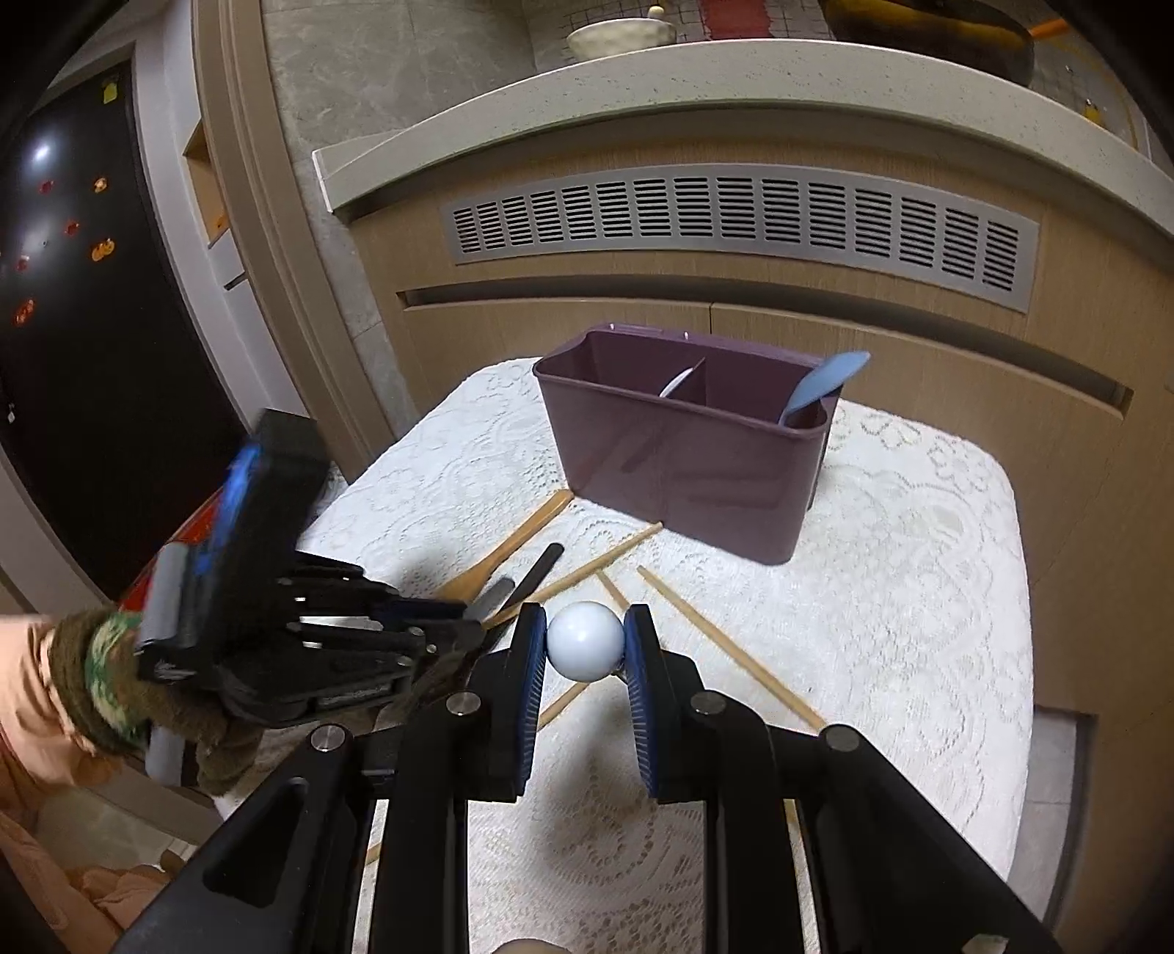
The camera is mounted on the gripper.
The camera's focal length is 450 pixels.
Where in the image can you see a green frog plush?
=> no green frog plush in view
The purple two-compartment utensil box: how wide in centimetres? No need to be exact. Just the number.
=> 13
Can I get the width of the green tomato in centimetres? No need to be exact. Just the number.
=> not in this picture
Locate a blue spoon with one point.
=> (825, 381)
